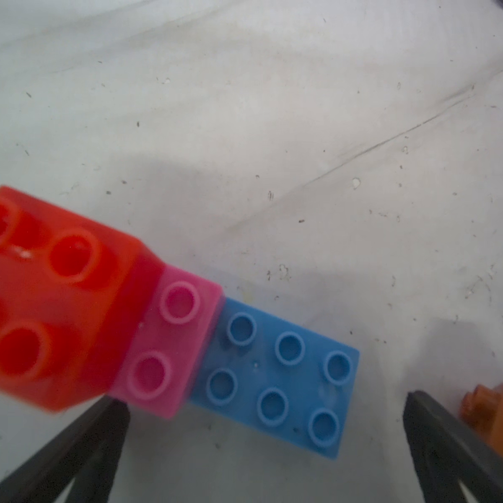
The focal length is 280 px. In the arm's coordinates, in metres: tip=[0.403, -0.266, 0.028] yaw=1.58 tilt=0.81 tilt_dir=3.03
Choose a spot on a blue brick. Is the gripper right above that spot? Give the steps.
Blue brick: at (255, 376)
Where the gripper would land: (269, 407)
Offset right in the image ≈ -0.006 m
Offset up in the image ≈ 0.010 m
Image right, in the arm's axes = (cos(yaw), sin(yaw)) = (cos(1.58), sin(1.58)) = (-0.009, 1.000)
Image up, in the arm's axes = (-sin(yaw), cos(yaw)) = (-1.000, -0.009)
Move = offset right · image right + offset up · image up = -0.006 · (-0.009, 1.000) + 0.010 · (-1.000, -0.009) = (-0.010, -0.006) m
Target = tip + move = (0.403, -0.266) + (-0.010, -0.006) = (0.393, -0.272) m
Distance to move = √((-0.010)² + (-0.006)²) = 0.012 m
Lined up (within 0.02 m)? 0.012 < 0.02, so yes
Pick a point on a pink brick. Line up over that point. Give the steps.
Pink brick: at (171, 336)
Where the gripper would land: (269, 407)
Offset right in the image ≈ -0.027 m
Offset up in the image ≈ 0.019 m
Image right, in the arm's axes = (cos(yaw), sin(yaw)) = (cos(1.58), sin(1.58)) = (-0.009, 1.000)
Image up, in the arm's axes = (-sin(yaw), cos(yaw)) = (-1.000, -0.009)
Move = offset right · image right + offset up · image up = -0.027 · (-0.009, 1.000) + 0.019 · (-1.000, -0.009) = (-0.019, -0.027) m
Target = tip + move = (0.403, -0.266) + (-0.019, -0.027) = (0.384, -0.293) m
Distance to move = √((-0.019)² + (-0.027)²) = 0.033 m
Lined up before the move (within 0.02 m)? 0.033 ≥ 0.02, so no
